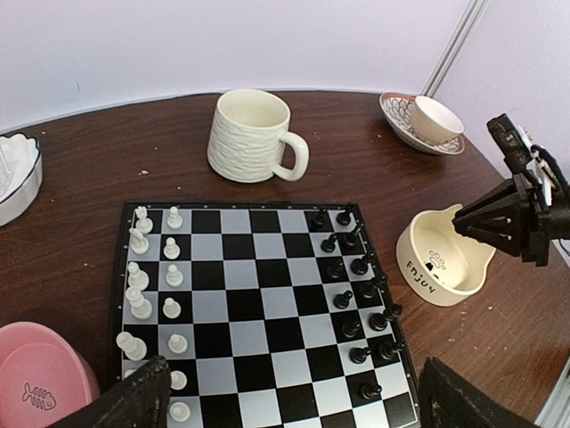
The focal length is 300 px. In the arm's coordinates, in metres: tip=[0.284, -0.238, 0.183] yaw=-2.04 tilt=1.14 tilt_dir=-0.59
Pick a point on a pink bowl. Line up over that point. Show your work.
Pink bowl: pixel (56, 396)
Going straight down, the gripper lands at: (249, 408)
Error right in the picture ~ -0.167 m
Error up in the picture ~ -0.024 m (measured parallel to the ground, though from here the point appears above the landing spot)
Picture right, in the arm's axes = (cos(yaw), sin(yaw)) = (cos(-2.04), sin(-2.04)) = (-0.452, -0.892)
Picture up, in the arm's axes = (-sin(yaw), cos(yaw)) = (0.892, -0.452)
Move = error right * picture right + error up * picture up = -0.167 * (-0.452, -0.892) + (-0.024) * (0.892, -0.452) = (0.054, 0.160) m
Target = tip + move = (0.284, -0.238) + (0.054, 0.160) = (0.338, -0.078) m
Distance to move = sqrt(0.054**2 + 0.160**2) = 0.169 m
Lined up to begin with (within 0.02 m)? 0.169 >= 0.02, so no
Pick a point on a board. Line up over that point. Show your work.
Board: pixel (265, 361)
Going straight down, the gripper lands at: (249, 408)
Error right in the picture ~ 0.012 m
Error up in the picture ~ 0.042 m
Picture right, in the arm's axes = (cos(yaw), sin(yaw)) = (cos(-2.04), sin(-2.04)) = (-0.452, -0.892)
Picture up, in the arm's axes = (-sin(yaw), cos(yaw)) = (0.892, -0.452)
Move = error right * picture right + error up * picture up = 0.012 * (-0.452, -0.892) + 0.042 * (0.892, -0.452) = (0.032, -0.030) m
Target = tip + move = (0.284, -0.238) + (0.032, -0.030) = (0.316, -0.268) m
Distance to move = sqrt(0.032**2 + (-0.030)**2) = 0.044 m
Lined up to begin with (within 0.02 m)? 0.044 >= 0.02, so no
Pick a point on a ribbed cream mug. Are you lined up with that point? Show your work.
Ribbed cream mug: pixel (250, 134)
Going straight down, the gripper lands at: (249, 408)
Error right in the picture ~ -0.029 m
Error up in the picture ~ 0.259 m
Picture right, in the arm's axes = (cos(yaw), sin(yaw)) = (cos(-2.04), sin(-2.04)) = (-0.452, -0.892)
Picture up, in the arm's axes = (-sin(yaw), cos(yaw)) = (0.892, -0.452)
Move = error right * picture right + error up * picture up = -0.029 * (-0.452, -0.892) + 0.259 * (0.892, -0.452) = (0.244, -0.091) m
Target = tip + move = (0.284, -0.238) + (0.244, -0.091) = (0.528, -0.329) m
Distance to move = sqrt(0.244**2 + (-0.091)**2) = 0.260 m
Lined up (within 0.02 m)? 0.260 >= 0.02, so no
